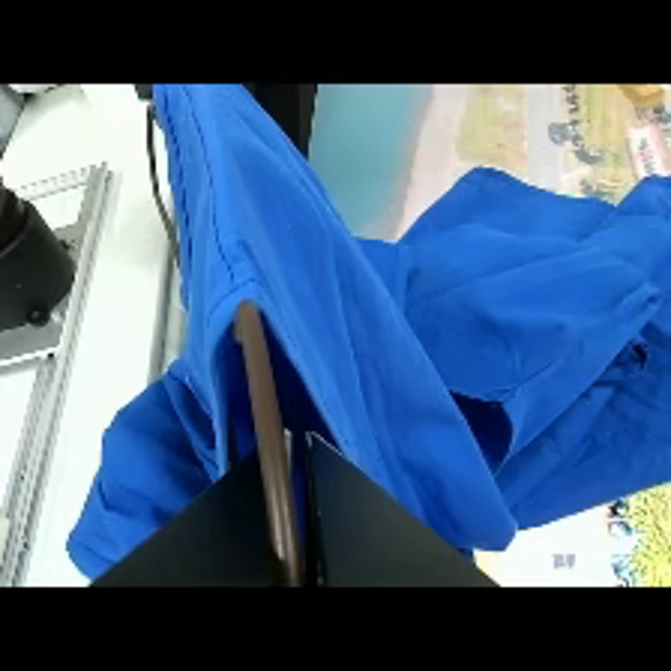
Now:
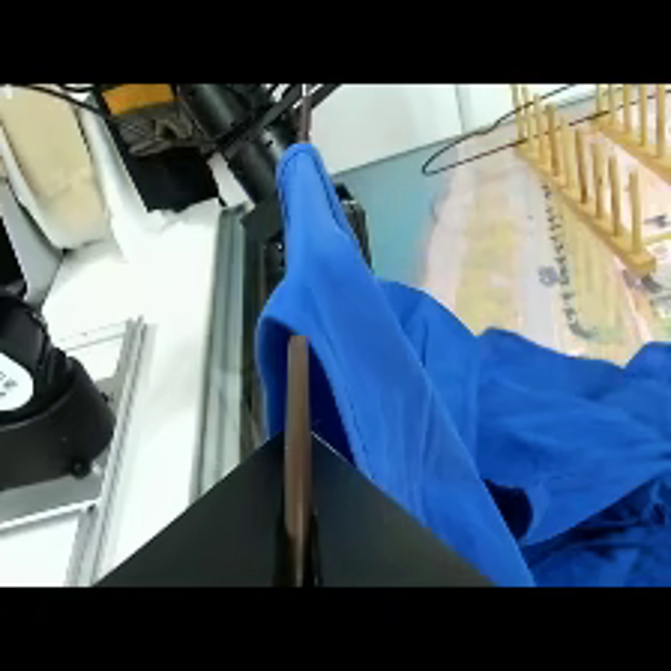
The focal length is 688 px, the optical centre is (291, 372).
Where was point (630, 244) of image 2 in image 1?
out of view
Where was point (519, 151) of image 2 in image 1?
out of view
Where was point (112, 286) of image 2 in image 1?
[75, 131]
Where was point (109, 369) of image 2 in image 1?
[71, 217]
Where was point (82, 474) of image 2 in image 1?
[40, 322]
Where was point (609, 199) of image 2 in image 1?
out of view
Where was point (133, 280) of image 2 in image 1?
[98, 124]
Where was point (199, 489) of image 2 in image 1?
[164, 336]
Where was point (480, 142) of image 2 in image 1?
out of view
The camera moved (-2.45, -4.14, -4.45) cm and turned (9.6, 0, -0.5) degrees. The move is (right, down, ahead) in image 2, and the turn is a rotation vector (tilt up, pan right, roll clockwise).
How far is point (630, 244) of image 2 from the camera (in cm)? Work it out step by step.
Match in image 1: out of view, so can't triangulate
Estimated depth ≈ 74.5 cm
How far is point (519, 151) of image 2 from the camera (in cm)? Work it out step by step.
Match in image 1: out of view, so can't triangulate
Estimated depth ≈ 100.0 cm
